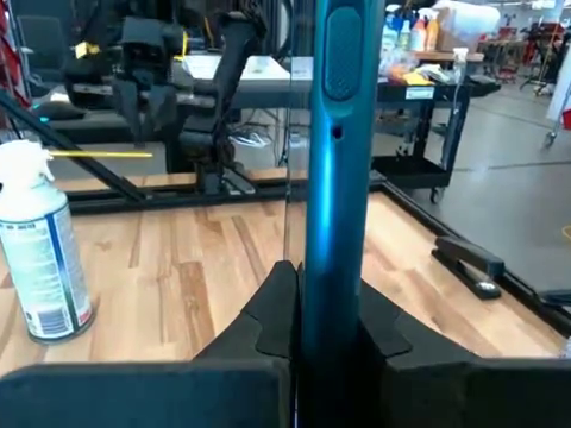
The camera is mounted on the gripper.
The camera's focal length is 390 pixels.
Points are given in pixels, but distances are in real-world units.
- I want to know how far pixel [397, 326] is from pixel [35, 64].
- 446.9 cm
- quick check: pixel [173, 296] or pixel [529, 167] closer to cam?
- Pixel [173, 296]
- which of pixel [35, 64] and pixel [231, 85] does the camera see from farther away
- Pixel [35, 64]
